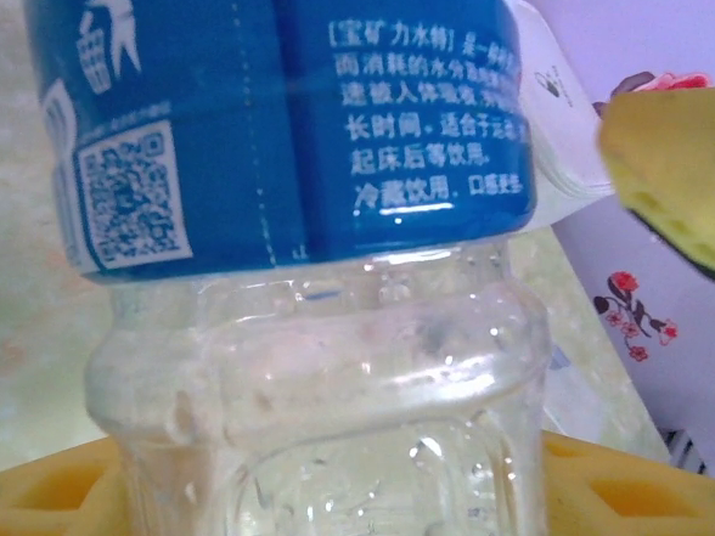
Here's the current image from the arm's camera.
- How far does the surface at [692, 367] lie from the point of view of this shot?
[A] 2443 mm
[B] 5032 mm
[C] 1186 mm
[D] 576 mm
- [D] 576 mm
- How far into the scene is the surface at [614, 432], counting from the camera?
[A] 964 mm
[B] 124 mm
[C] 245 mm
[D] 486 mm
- [D] 486 mm
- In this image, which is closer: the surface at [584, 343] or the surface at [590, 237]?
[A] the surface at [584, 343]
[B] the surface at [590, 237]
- [A] the surface at [584, 343]
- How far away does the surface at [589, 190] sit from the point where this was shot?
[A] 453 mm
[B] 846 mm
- [A] 453 mm
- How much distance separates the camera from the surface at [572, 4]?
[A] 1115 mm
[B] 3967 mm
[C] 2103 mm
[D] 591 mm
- [D] 591 mm
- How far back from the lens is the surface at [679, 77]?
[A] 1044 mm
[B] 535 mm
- [B] 535 mm
